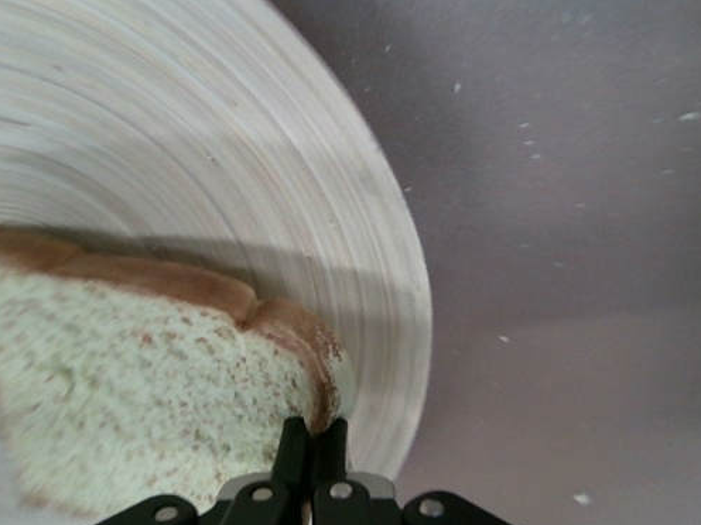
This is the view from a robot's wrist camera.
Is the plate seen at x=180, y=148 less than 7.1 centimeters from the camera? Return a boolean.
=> false
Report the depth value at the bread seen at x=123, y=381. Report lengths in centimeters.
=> approximately 17.8 centimeters
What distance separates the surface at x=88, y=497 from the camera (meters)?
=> approximately 0.199 meters
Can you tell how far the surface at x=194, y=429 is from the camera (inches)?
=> approximately 7.0 inches
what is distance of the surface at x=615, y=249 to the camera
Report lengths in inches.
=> approximately 8.4 inches
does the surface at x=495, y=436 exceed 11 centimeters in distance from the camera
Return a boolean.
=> true
